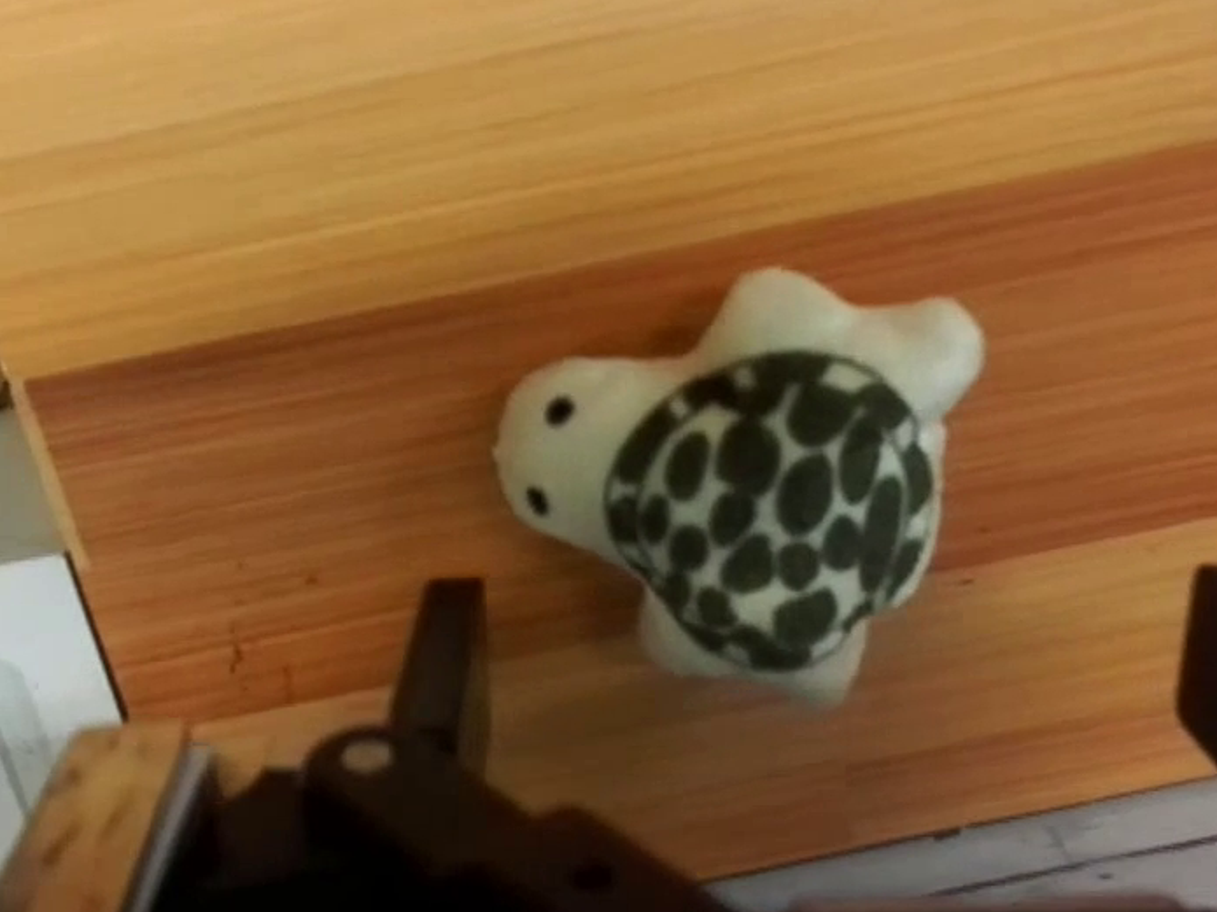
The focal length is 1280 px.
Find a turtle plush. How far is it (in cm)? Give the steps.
Location: (732, 464)
Edges: (502, 421), (939, 513)
Apparent size = √((939 - 502)² + (513 - 421)²) = 447 px
Physical size ≈ 6.4 cm
Depth = focal length × physical size / apparent size = 1280 × 6.4 / 447 = 18.3 cm
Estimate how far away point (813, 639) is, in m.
0.175
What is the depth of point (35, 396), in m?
0.197
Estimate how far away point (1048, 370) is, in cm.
20.6
